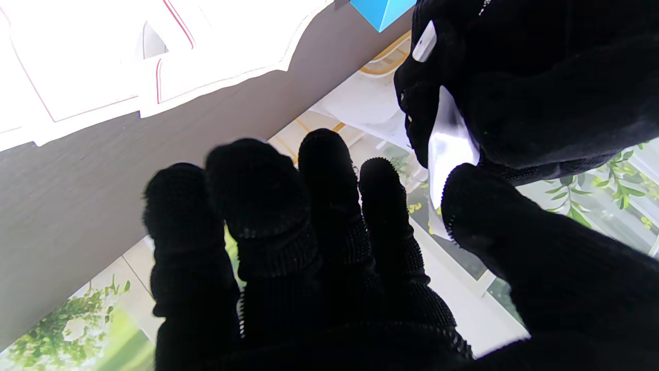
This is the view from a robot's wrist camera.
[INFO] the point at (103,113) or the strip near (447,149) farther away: The point at (103,113)
